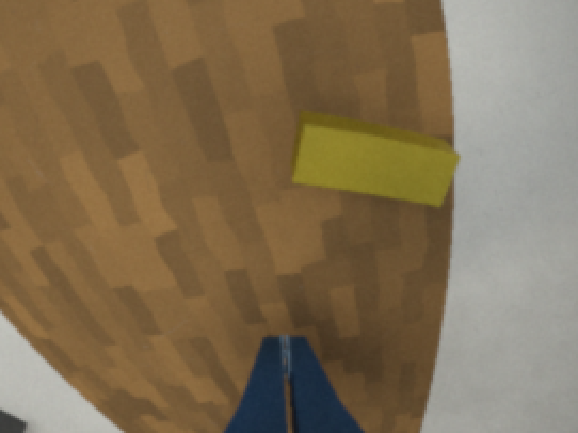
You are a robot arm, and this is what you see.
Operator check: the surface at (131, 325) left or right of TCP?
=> left
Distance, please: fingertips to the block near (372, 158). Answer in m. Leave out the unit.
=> 0.070
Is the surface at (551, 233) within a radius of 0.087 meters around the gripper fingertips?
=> no
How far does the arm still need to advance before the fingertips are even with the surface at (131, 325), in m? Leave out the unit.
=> 0.040
